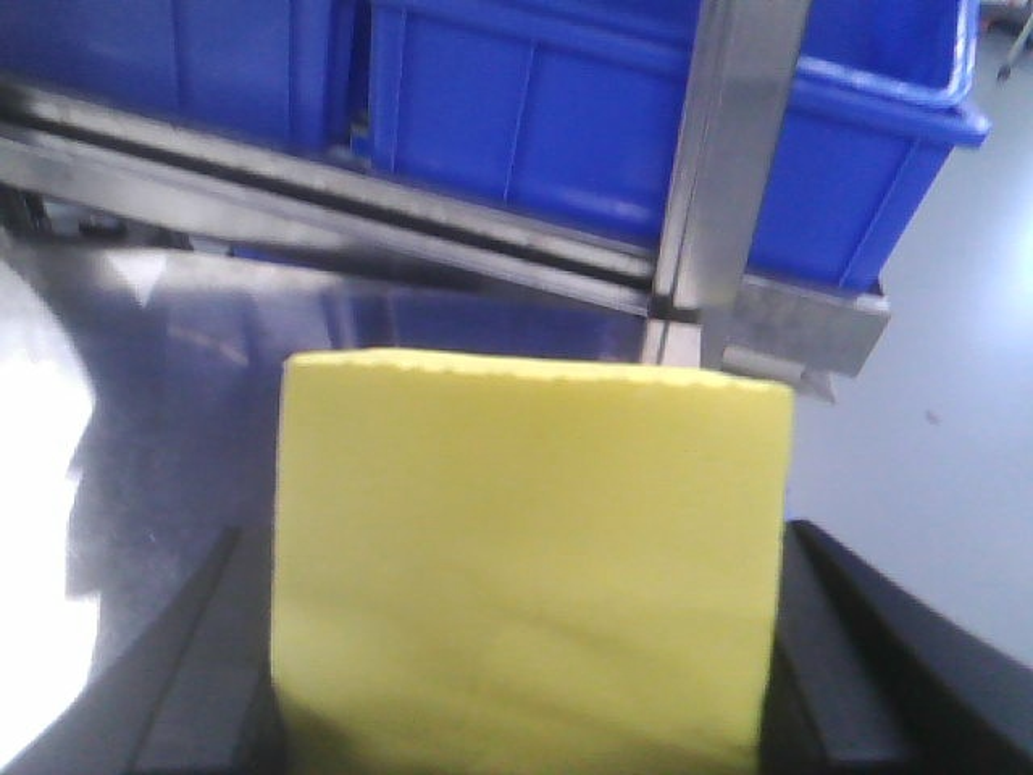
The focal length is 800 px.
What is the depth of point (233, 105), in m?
0.70
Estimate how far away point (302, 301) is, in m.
0.61
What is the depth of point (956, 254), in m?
2.24
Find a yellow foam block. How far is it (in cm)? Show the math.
Position in the image: (533, 557)
Opposite edges: (274, 558), (779, 581)
Apparent size = √((779 − 274)² + (581 − 558)²) = 506 px
True size ≈ 5.4 cm
Distance from the camera = focal length × true size / apparent size = 800 × 5.4 / 506 = 8.5 cm
